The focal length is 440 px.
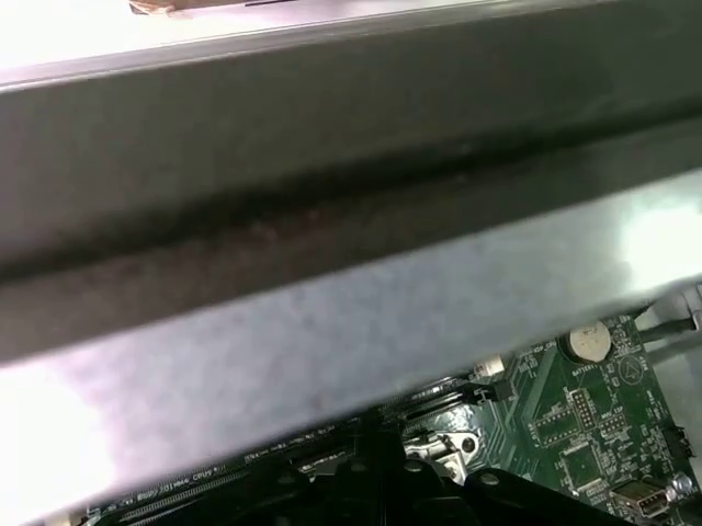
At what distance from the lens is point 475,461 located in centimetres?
17.3

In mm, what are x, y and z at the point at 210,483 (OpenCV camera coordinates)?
(-50, 76, 153)

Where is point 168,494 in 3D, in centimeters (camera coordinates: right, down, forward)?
(-6.3, 7.9, 15.0)

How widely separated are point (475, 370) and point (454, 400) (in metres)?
0.015

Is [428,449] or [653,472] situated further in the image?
[653,472]

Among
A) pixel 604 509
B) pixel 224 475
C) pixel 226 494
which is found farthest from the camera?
pixel 604 509

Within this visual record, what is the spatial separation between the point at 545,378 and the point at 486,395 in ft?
0.125

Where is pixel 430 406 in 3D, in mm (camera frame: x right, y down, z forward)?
(32, 55, 173)

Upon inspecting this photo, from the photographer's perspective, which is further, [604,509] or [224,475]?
[604,509]

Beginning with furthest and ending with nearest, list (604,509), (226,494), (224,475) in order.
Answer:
(604,509) → (224,475) → (226,494)

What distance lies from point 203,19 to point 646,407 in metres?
0.275

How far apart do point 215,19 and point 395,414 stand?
0.202 metres

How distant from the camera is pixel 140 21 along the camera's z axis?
8.02 inches

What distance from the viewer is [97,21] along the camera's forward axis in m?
0.200

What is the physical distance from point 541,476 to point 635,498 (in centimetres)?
3.7

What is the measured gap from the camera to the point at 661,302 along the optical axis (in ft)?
0.730

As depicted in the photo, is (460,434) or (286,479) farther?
(460,434)

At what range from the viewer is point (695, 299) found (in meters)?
0.226

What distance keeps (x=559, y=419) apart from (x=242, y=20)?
0.777 ft

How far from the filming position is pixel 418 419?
171 millimetres

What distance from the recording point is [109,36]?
0.655 feet

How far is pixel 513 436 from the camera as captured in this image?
0.585 feet

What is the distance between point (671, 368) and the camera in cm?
21.6
